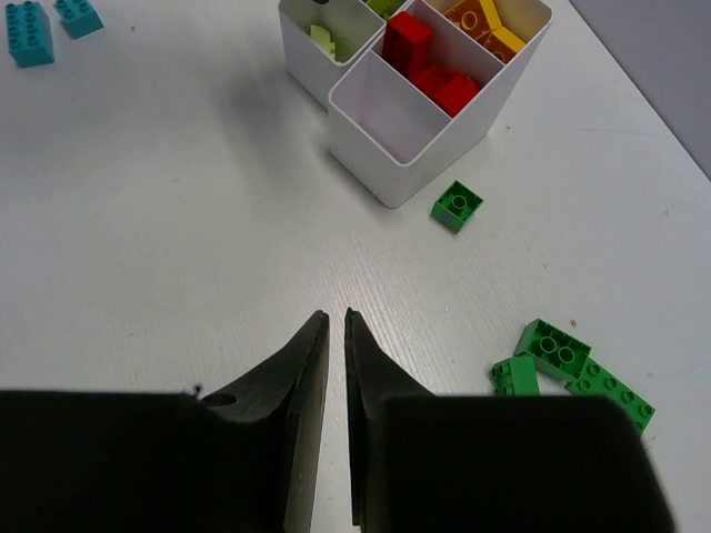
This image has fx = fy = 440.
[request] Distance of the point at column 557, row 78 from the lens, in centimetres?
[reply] Estimated at 47.4 cm.
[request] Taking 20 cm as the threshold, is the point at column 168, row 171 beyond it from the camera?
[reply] Yes.
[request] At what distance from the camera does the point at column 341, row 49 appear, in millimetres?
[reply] Somewhere near 429 mm.
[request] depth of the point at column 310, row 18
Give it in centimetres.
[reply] 42.3 cm, roughly.
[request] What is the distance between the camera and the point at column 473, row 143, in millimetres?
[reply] Somewhere near 427 mm.
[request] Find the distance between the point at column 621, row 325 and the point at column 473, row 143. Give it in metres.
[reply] 0.215 m
